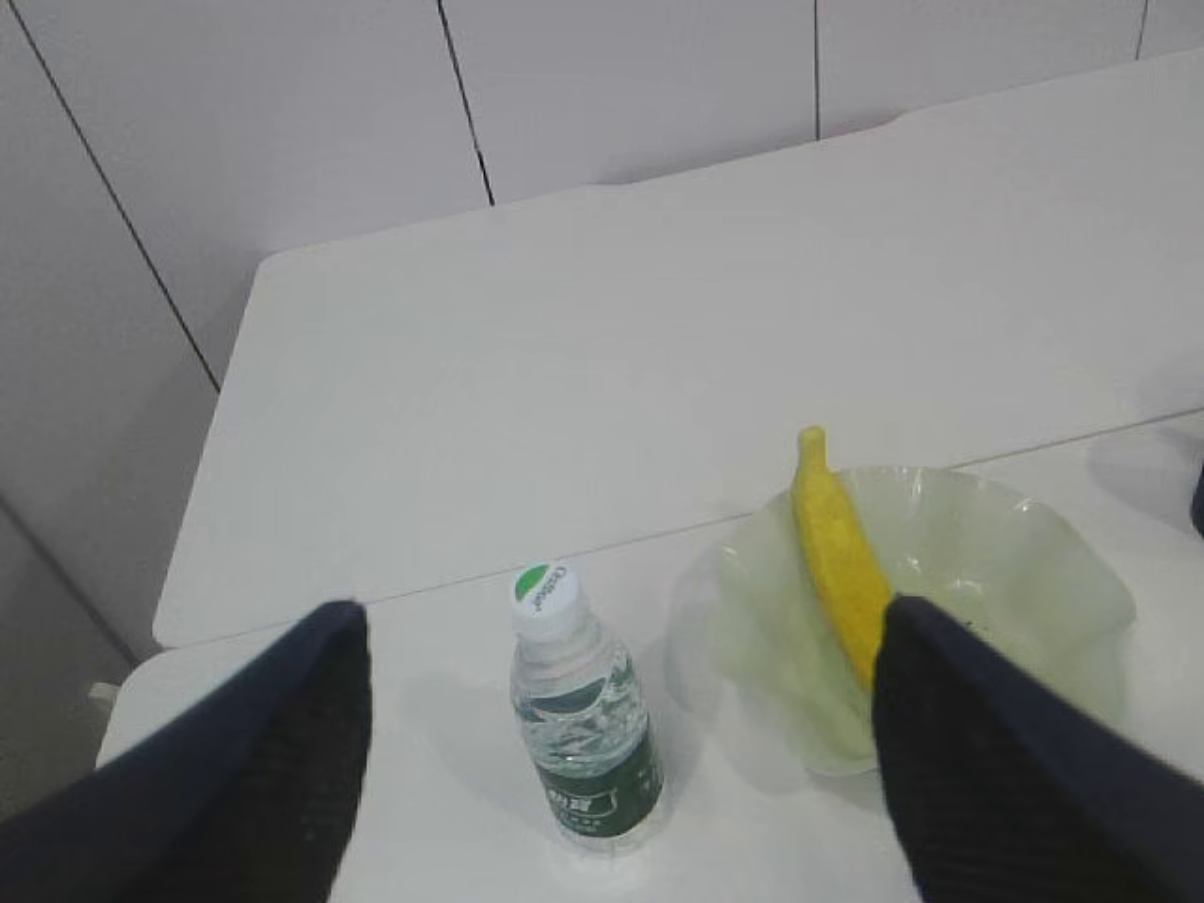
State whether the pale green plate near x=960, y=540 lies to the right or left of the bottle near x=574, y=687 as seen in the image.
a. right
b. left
a
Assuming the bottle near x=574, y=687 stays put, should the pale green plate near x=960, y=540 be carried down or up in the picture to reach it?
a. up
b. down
b
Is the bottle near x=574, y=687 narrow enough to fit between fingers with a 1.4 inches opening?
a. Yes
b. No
b
